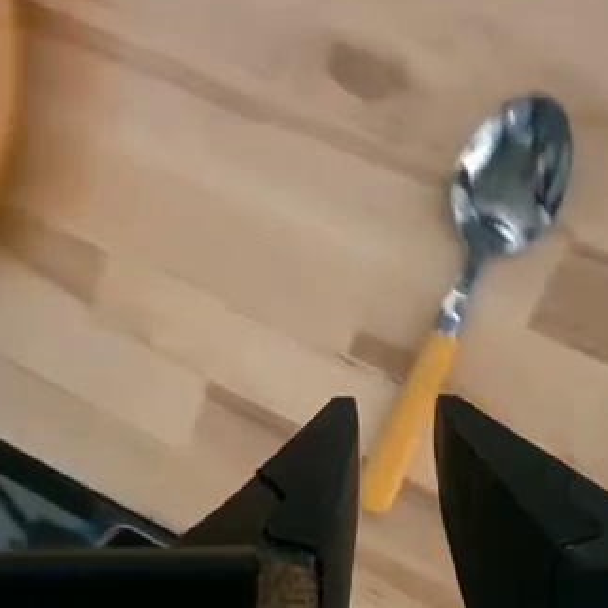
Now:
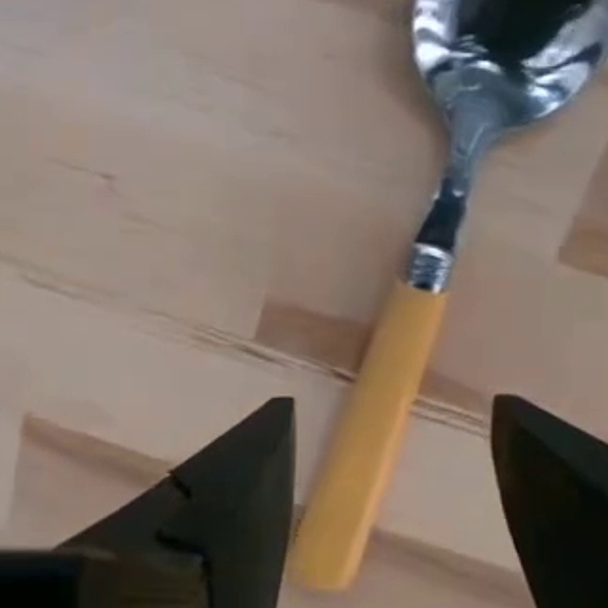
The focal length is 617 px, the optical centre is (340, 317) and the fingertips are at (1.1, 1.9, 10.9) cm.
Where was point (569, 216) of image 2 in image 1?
[533, 303]
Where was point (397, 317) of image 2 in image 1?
[430, 350]
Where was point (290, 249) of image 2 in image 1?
[373, 303]
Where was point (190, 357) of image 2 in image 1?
[309, 358]
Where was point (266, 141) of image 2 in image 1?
[364, 243]
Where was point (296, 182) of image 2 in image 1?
[380, 267]
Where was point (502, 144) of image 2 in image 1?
[498, 259]
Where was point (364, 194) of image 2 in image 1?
[418, 278]
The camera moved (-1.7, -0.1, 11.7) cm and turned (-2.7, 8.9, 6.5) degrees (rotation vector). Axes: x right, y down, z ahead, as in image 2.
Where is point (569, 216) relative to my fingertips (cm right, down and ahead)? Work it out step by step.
In image 1: (533, 303)
Lens distortion: small
Without the rotation = (533, 303) rotated by (2.7, -8.9, -6.5) degrees = (428, 259)
Shift in x = 428 - 569 = -141 px
Pixels from centre = 428 - 340 = 88 px
Depth = (focal length × move right - pixels from centre × move ahead) / shift = (617 × (-1.7) - 88 × 11.7) / (-141) = (-1048.9 - 1029.6) / (-141) = -2078.5 / (-141) = 14.7 cm
Right of the camera = (x - centre x) × depth / focal length = (569 - 340) × 14.7 / 617 = 5.5 cm
Down from the camera = (y - centre y) × depth / focal length = (216 - 317) × 14.7 / 617 = -2.4 cm
From the fingertips = (right, down, depth) - fingertips = (5.5, -2.4, 14.7) - (1.1, 1.9, 10.9) = (4.4, -4.3, 3.8) cm
Between the fingers? no
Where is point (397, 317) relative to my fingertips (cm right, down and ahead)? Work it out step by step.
In image 1: (430, 350)
Lens distortion: small
Without the rotation = (430, 350) rotated by (2.7, -8.9, -6.5) degrees = (335, 316)
Shift in x = 335 - 397 = -62 px
Pixels from centre = 335 - 340 = -5 px
Depth = (focal length × move right - pixels from centre × move ahead) / shift = (617 × (-1.7) - (-5) × 11.7) / (-62) = (-1048.9 - (-58.5)) / (-62) = -990.4 / (-62) = 16.0 cm
Right of the camera = (x - centre x) × depth / focal length = (397 - 340) × 16.0 / 617 = 1.5 cm
Down from the camera = (y - centre y) × depth / focal length = (317 - 317) × 16.0 / 617 = 0.0 cm
From the fingertips = (right, down, depth) - fingertips = (1.5, 0.0, 16.0) - (1.1, 1.9, 10.9) = (0.4, -1.9, 5.1) cm
Between the fingers? no
